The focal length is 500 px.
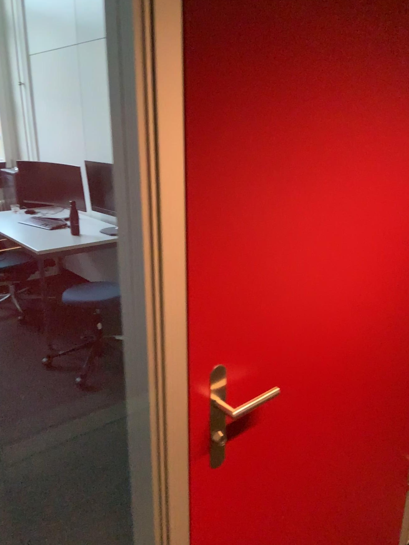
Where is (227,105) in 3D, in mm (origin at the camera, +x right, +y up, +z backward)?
(40, 283, -839)

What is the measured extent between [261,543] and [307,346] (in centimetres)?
51

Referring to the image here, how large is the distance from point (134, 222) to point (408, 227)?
33.1 inches

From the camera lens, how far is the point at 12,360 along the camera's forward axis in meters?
3.37

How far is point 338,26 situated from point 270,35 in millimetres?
190

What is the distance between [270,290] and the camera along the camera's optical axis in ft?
3.35

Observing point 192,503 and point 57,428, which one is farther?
point 57,428

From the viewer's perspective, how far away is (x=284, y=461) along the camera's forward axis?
1.21m

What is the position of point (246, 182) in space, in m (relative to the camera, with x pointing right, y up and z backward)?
(0.08, 0.16, -0.91)

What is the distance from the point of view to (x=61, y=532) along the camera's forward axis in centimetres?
200

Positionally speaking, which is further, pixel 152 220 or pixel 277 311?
pixel 277 311

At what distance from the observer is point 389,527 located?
68.2 inches

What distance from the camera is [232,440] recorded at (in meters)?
1.06

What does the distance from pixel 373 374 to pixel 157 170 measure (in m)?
0.94

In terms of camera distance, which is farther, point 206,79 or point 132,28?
point 206,79

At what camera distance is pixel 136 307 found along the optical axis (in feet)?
2.77

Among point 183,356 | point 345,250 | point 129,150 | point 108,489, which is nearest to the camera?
point 129,150

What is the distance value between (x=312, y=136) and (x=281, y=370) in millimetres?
510

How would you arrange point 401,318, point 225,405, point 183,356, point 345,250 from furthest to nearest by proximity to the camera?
point 401,318, point 345,250, point 225,405, point 183,356

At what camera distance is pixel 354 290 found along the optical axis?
123 cm

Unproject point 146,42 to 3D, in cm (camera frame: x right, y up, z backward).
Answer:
(-8, 33, -72)

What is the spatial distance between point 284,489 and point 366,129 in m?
0.88

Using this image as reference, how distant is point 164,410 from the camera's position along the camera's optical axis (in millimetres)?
923
